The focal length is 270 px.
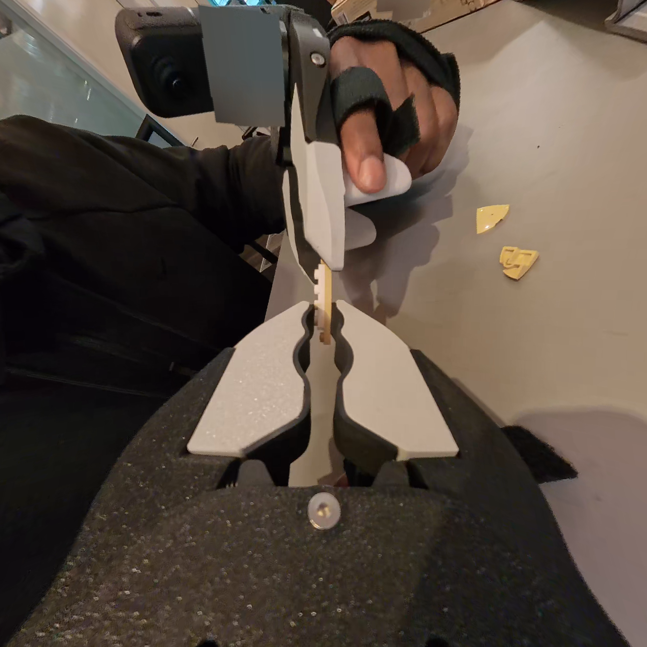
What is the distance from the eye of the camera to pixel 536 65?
19.5 centimetres

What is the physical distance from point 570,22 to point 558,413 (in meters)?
0.273

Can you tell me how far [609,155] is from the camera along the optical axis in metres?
0.136

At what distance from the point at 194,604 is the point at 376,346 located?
76 mm

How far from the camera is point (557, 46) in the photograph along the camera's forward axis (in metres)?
0.189

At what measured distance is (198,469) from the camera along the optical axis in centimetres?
5.9

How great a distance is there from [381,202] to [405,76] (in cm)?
9.8

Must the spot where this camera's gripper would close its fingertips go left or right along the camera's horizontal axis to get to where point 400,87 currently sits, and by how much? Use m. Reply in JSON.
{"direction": "right", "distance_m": 0.042}

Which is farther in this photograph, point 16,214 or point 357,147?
point 16,214

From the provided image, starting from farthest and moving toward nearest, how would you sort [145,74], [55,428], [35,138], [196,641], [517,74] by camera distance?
[35,138] → [517,74] → [55,428] → [145,74] → [196,641]

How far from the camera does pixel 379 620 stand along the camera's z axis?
3.8cm

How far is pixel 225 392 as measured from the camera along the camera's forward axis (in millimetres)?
78

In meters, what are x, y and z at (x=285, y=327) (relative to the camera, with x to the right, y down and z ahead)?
(-0.015, 0.002, 0.105)

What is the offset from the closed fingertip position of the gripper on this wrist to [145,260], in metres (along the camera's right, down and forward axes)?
(-0.164, -0.049, 0.107)

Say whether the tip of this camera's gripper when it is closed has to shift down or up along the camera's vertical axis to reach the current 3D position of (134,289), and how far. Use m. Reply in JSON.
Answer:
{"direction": "up", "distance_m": 0.020}

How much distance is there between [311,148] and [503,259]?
11.5 centimetres

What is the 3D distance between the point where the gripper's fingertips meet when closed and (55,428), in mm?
196

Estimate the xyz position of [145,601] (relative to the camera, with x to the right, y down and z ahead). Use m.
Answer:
(-0.026, 0.040, 0.039)

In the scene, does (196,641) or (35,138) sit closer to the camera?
(196,641)

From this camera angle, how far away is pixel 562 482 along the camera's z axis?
0.099 metres

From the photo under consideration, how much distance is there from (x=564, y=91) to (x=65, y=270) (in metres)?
0.367

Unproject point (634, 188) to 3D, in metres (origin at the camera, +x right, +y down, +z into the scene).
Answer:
(0.141, -0.061, 0.123)

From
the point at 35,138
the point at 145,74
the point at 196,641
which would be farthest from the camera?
the point at 35,138

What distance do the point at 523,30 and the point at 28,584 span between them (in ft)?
1.676

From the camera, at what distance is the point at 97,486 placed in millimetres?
182

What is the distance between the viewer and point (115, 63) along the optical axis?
2.244m

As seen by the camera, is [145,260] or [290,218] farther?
[145,260]
